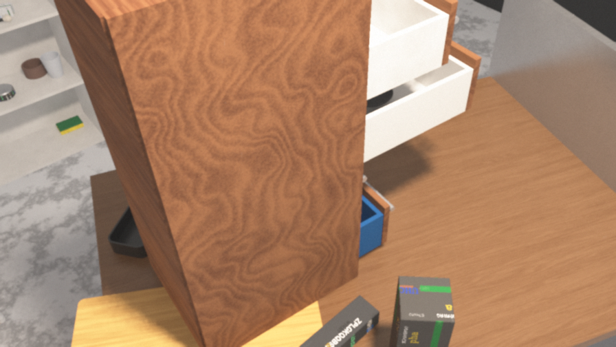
distance camera point (179, 312)
[a] 56 inches
[b] 38 inches
-> b
depth from camera for point (105, 312)
[a] 67 inches
[b] 204 inches
[c] 117 inches
[d] 38 inches
-> d
Which of the two, point (324, 290) or point (405, 65), is further from the camera?
[a] point (324, 290)
[b] point (405, 65)
-> a
Say whether point (528, 150) is located less than 98 inches from the camera that shot this.
[a] No
[b] Yes
-> b
Find the distance between point (306, 157) and the camera.
[a] 101 inches
[b] 44 inches
[c] 29 inches
[d] 67 inches
-> c
